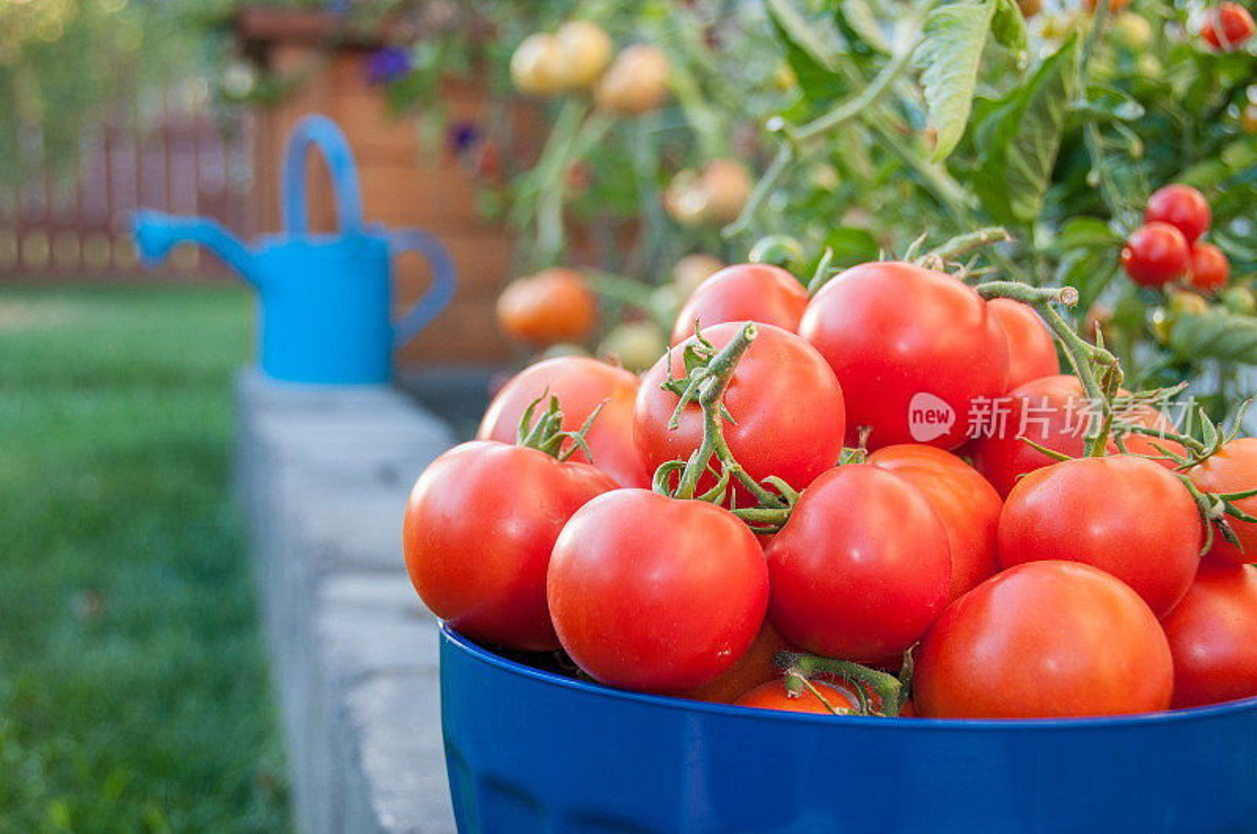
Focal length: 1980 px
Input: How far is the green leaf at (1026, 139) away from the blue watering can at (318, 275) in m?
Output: 1.00 m
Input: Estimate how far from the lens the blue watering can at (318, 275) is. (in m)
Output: 1.78 m
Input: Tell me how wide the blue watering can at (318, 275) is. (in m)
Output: 0.27 m
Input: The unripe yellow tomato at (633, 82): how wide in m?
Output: 0.06 m
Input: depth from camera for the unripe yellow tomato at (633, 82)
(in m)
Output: 1.41 m
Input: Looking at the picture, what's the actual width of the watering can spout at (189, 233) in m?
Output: 0.05 m
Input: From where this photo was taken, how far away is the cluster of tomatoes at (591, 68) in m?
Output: 1.42 m
